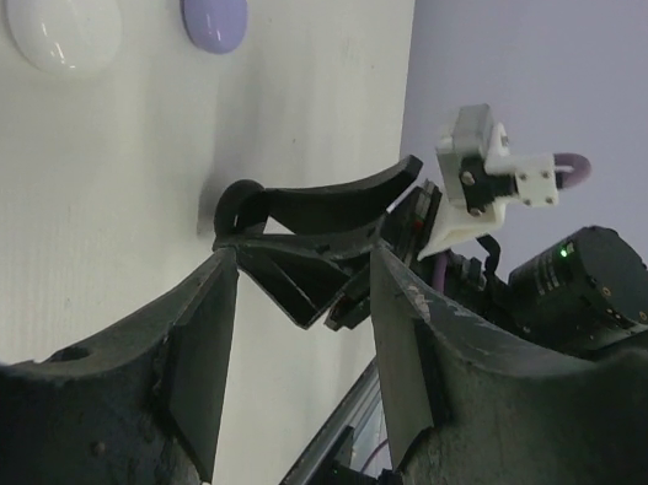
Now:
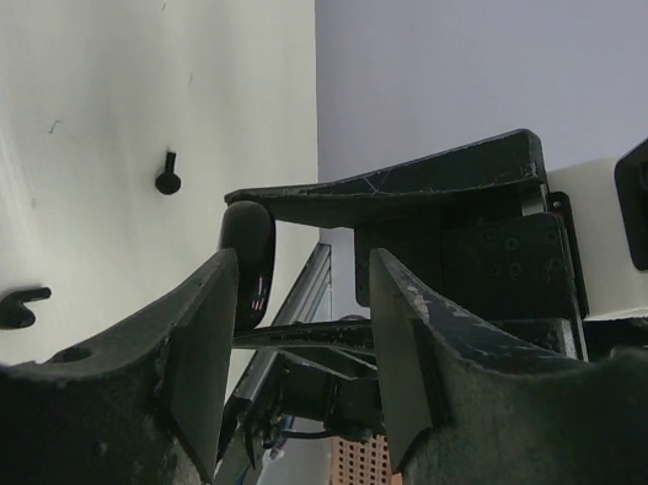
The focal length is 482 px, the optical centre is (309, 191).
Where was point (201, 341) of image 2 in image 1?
on the gripper
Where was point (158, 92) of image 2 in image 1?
hidden
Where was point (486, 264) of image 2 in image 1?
hidden
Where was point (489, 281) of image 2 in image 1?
hidden
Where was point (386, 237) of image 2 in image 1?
hidden
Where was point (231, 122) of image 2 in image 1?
hidden
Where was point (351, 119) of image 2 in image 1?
hidden
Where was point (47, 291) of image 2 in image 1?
hidden
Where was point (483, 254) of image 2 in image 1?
hidden
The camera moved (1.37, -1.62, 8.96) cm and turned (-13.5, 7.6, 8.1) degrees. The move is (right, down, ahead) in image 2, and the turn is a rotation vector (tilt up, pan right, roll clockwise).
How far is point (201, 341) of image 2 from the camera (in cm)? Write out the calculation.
Match in image 1: it moves with the camera, so can't triangulate
Depth by eye: about 9.1 cm
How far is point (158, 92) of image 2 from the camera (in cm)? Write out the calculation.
Match in image 1: hidden, so can't triangulate
Depth by eye: about 31.6 cm
